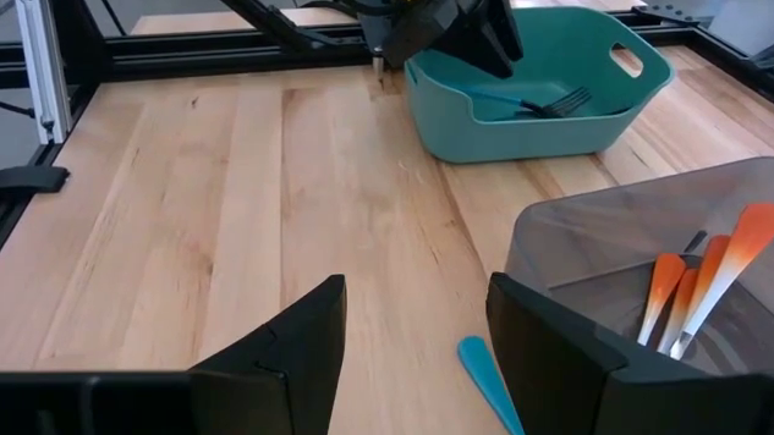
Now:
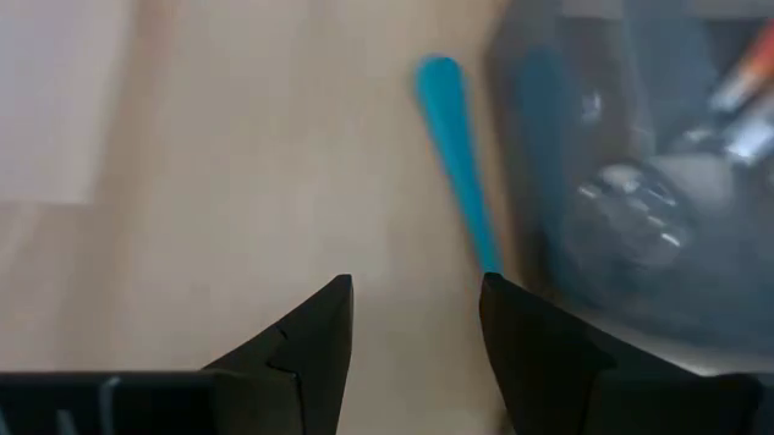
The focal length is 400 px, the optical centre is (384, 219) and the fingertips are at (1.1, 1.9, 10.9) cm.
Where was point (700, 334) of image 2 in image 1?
out of view
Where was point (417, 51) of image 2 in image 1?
[456, 329]
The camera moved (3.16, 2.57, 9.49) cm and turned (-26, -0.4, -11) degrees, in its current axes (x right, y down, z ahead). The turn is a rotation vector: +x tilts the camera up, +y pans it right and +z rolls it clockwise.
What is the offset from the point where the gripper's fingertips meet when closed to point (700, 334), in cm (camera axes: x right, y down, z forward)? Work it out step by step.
Match in image 1: out of view, so can't triangulate
Estimated depth ≈ 12.4 cm
Right of the camera ≈ 10.0 cm
Down from the camera ≈ 3.6 cm
From the fingertips = (right, down, depth) - fingertips = (10.0, 3.6, 12.4) - (1.1, 1.9, 10.9) = (8.9, 1.7, 1.5) cm
Between the fingers? no
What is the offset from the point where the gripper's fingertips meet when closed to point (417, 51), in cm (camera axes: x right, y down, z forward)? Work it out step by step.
Match in image 1: (456, 329)
Lens distortion: small
With the camera's turn undone = (456, 329) rotated by (26, 0.4, 11) degrees = (453, 157)
Disparity in y = 157 - 51 = 106 px
Pixels from centre = 157 - 219 = -62 px
Depth = (focal length * move down - pixels from centre * move ahead) / disparity = (400 * 2.57 - (-62) * 9.49) / 106 = (1028 - (-588.38)) / 106 = 1616.38 / 106 = 15.2 cm
Right of the camera = (x - centre x) * depth / focal length = (417 - 384) * 15.2 / 400 = 1.3 cm
Down from the camera = (y - centre y) * depth / focal length = (51 - 219) * 15.2 / 400 = -6.4 cm
From the fingertips = (right, down, depth) - fingertips = (1.3, -6.4, 15.2) - (1.1, 1.9, 10.9) = (0.2, -8.3, 4.3) cm
Between the fingers? no
